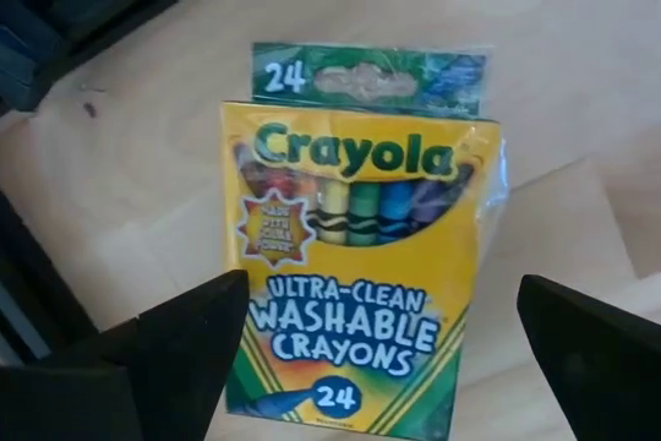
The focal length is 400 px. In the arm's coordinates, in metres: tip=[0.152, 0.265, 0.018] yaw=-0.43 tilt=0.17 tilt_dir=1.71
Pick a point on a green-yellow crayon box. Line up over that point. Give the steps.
Green-yellow crayon box: at (358, 188)
Where the gripper would land: (385, 293)
Gap right in the picture ≈ -0.008 m
Gap up in the picture ≈ 0.029 m
Picture right, in the arm's axes = (cos(yaw), sin(yaw)) = (cos(-0.43), sin(-0.43)) = (0.909, -0.417)
Picture up, in the arm's axes = (-sin(yaw), cos(yaw)) = (0.417, 0.909)
Move = gap right * picture right + gap up * picture up = -0.008 * (0.909, -0.417) + 0.029 * (0.417, 0.909) = (0.005, 0.030) m
Target = tip + move = (0.152, 0.265) + (0.005, 0.030) = (0.157, 0.295) m
Distance to move = sqrt(0.005^2 + 0.030^2) = 0.030 m
Lined up already (within 0.02 m)? 0.030 >= 0.02, so no
